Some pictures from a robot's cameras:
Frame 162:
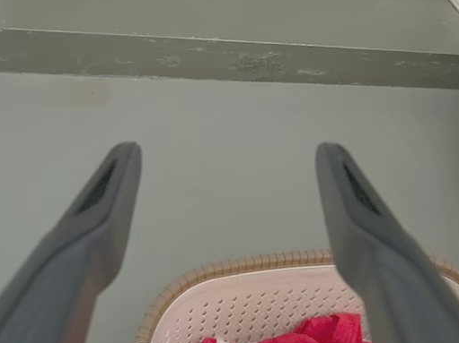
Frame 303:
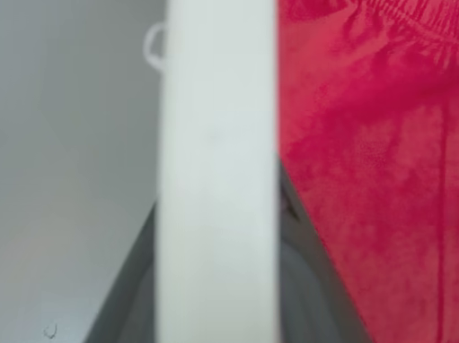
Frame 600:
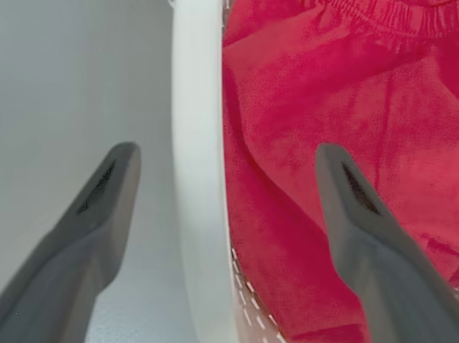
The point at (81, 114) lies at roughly 227 mm from the camera.
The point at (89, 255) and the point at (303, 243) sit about 104 mm from each other.
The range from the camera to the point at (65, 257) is 76 mm.
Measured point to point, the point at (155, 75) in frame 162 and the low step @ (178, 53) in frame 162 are 53 mm apart.
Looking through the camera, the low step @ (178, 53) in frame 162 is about 625 mm away.
